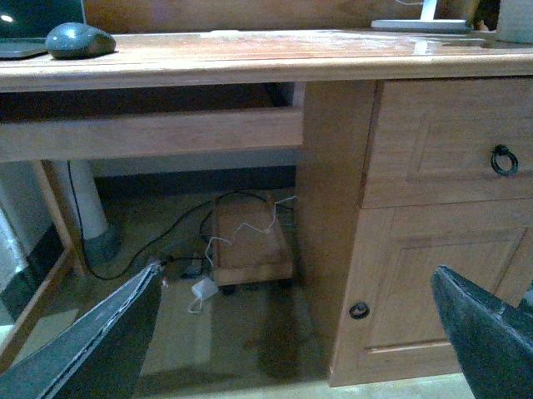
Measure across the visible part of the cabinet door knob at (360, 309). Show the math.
True size: about 4.1 cm
Opposite edges: (352, 318), (366, 304)
Size in the image = sqrt((366 - 352)^2 + (318 - 304)^2) = 20 px
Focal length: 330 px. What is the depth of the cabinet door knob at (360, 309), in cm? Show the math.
Depth = focal length * true size / size in the image = 330 * 4.1 / 20 = 67.6 cm
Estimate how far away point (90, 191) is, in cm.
108.8
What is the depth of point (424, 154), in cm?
47.4
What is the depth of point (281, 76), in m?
0.37
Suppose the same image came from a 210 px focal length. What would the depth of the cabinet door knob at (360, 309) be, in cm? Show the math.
Depth = focal length * true size / size in the image = 210 * 4.1 / 20 = 43.0 cm
